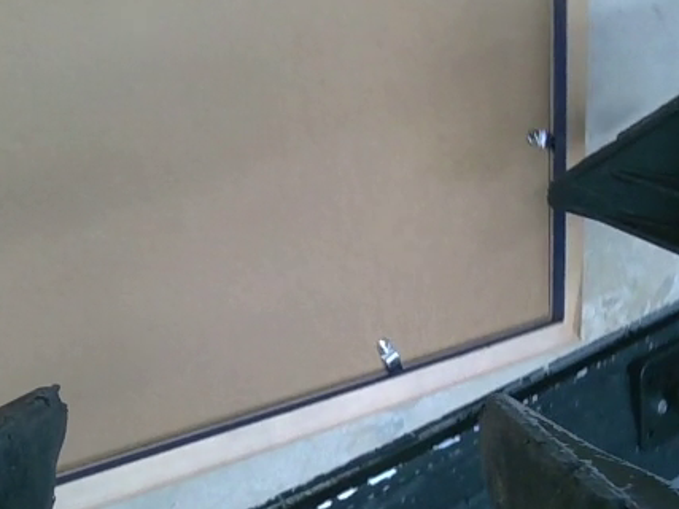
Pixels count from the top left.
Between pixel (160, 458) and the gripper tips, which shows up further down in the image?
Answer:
In the image, pixel (160, 458) appears further down.
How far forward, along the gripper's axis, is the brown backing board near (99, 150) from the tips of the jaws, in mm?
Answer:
The brown backing board near (99, 150) is 132 millimeters ahead.
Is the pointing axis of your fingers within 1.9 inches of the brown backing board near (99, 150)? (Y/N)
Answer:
N
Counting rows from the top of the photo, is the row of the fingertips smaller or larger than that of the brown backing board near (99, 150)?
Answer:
The row number is larger for the fingertips.
